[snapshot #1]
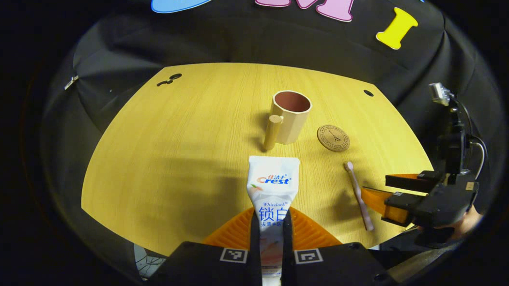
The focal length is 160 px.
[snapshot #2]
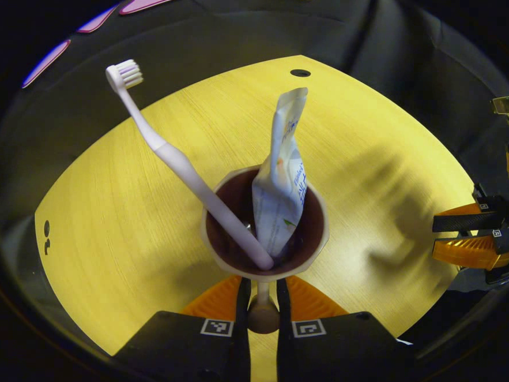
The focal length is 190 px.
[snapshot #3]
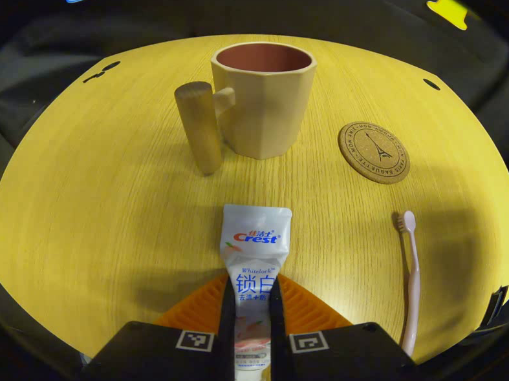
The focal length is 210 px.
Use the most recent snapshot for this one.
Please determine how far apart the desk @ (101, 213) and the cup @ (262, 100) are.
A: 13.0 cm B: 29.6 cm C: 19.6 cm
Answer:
C: 19.6 cm
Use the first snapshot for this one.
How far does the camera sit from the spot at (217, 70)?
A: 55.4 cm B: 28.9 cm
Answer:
A: 55.4 cm
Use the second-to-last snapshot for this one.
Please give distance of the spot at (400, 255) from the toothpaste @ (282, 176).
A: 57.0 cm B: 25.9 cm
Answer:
B: 25.9 cm
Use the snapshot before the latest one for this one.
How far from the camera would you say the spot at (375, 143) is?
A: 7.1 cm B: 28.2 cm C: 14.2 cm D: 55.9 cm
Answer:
B: 28.2 cm
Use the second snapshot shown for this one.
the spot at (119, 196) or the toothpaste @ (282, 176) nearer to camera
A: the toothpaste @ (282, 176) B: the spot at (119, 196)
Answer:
A: the toothpaste @ (282, 176)
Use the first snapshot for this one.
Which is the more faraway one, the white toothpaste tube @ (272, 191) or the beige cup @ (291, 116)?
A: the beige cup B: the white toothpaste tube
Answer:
A: the beige cup
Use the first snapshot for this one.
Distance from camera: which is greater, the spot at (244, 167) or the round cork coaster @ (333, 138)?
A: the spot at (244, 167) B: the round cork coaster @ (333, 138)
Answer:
B: the round cork coaster @ (333, 138)
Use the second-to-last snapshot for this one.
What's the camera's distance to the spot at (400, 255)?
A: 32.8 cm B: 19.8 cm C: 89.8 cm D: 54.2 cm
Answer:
B: 19.8 cm
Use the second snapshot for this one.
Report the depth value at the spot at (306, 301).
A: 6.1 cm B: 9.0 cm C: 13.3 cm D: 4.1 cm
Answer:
B: 9.0 cm
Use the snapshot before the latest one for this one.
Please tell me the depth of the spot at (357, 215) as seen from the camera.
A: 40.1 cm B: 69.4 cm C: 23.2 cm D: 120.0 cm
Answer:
C: 23.2 cm
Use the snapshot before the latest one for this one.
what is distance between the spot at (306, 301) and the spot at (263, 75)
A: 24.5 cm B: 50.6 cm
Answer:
B: 50.6 cm
